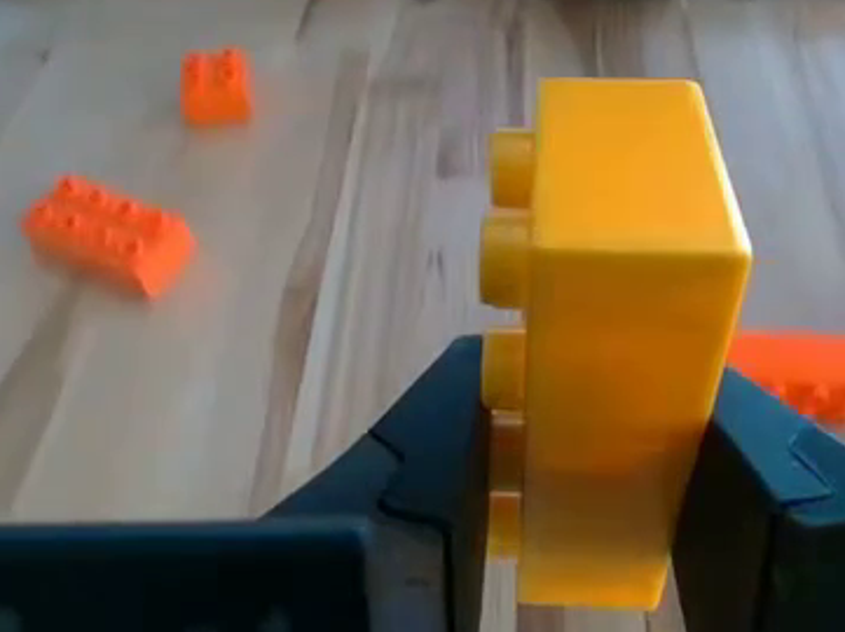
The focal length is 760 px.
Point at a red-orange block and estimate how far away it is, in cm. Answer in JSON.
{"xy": [216, 71], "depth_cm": 38.7}
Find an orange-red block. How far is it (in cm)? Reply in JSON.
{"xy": [118, 237], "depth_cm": 31.6}
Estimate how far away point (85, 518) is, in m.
0.266
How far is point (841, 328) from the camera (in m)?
0.327
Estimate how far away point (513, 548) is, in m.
0.095
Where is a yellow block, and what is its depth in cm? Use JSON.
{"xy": [616, 244], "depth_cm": 6.9}
